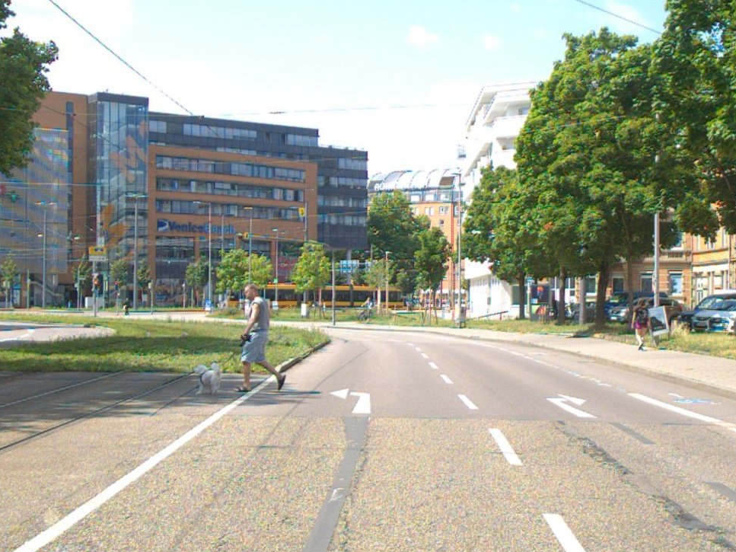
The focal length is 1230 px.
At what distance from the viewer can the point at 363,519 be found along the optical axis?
8.77 metres

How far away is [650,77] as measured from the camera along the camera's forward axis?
27.7 m

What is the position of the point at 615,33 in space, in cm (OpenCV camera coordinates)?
(1092, -1019, 5416)

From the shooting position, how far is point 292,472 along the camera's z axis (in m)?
11.2

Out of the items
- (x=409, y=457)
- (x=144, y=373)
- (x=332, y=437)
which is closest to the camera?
(x=409, y=457)

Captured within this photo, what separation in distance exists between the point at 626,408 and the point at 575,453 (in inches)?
248

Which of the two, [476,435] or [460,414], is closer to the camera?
[476,435]

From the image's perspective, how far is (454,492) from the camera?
33.0 feet

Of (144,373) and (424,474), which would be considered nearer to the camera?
(424,474)

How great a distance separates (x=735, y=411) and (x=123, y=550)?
42.4 ft

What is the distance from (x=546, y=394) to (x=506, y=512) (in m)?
12.2

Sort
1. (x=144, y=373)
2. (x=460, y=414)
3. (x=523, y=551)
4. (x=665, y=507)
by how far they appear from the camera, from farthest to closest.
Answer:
(x=144, y=373) → (x=460, y=414) → (x=665, y=507) → (x=523, y=551)

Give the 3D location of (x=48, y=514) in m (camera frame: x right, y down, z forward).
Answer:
(-2.31, 1.64, 8.92)

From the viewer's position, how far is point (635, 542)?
316 inches

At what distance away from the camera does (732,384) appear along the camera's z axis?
74.8 feet

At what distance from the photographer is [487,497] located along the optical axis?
32.3ft

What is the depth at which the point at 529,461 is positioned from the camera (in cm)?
1192

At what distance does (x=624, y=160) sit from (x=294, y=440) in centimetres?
3784

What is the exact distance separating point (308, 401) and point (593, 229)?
3152 cm

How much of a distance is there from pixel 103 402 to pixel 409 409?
4455 mm

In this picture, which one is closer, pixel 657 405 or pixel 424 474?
pixel 424 474

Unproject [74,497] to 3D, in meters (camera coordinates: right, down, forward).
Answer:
(-2.29, 1.65, 9.63)

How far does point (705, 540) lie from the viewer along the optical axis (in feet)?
26.6
